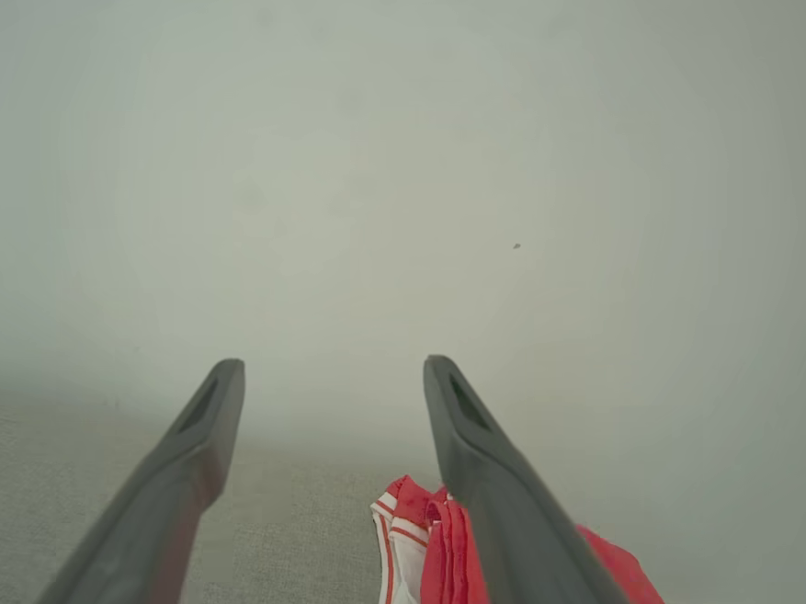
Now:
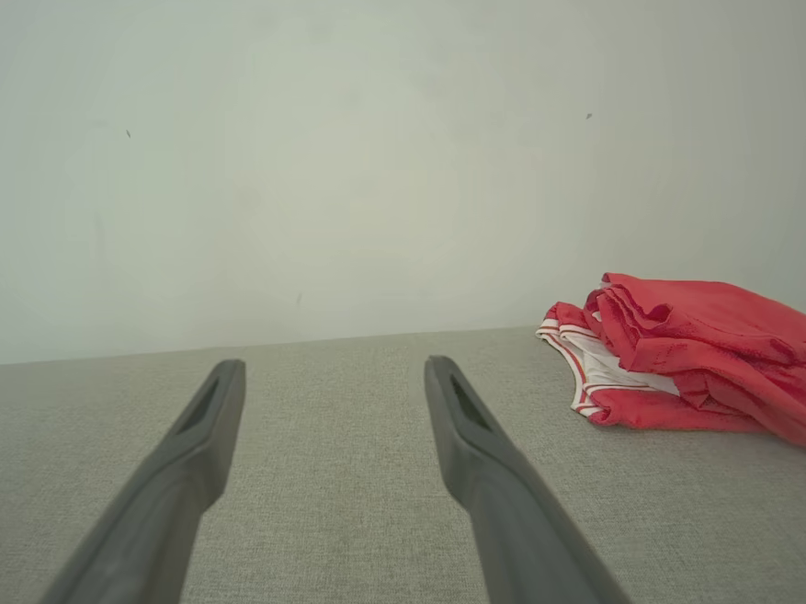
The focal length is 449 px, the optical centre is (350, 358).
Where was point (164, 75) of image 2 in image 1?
[26, 45]
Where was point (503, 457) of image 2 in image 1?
on the gripper
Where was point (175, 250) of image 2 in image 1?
[4, 260]
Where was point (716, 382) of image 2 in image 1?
out of view
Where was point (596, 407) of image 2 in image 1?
out of view
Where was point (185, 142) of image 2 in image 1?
[38, 134]
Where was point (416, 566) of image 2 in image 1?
out of view
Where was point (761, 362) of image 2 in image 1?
out of view
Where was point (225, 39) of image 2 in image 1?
[113, 25]
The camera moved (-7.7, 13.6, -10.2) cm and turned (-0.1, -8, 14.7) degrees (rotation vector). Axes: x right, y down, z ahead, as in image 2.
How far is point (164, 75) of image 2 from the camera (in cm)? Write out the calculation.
In image 1: (26, 45)
Lens distortion: too large to triangulate
Depth by eye ≈ 54.6 cm
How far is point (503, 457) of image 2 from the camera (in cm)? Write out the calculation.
In image 1: it moves with the camera, so can't triangulate
Depth by eye ≈ 8.0 cm
